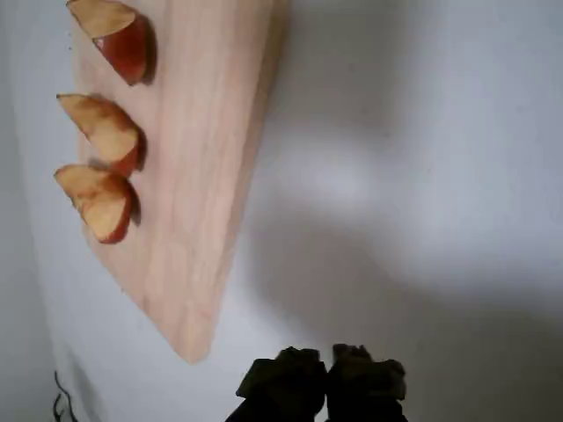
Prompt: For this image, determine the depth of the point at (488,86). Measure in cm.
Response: 6.5

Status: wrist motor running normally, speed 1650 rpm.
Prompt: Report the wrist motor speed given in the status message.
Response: 1650 rpm

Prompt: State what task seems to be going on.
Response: The gripper may be about to pick up or move the cut fruit pieces on the board.

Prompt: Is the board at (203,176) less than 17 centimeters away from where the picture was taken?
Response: yes

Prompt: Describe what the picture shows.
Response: Browning, red-skinned fruit wedges rest on a pale wooden board on a whitish surface, with dark gripper tips at the bottom edge.

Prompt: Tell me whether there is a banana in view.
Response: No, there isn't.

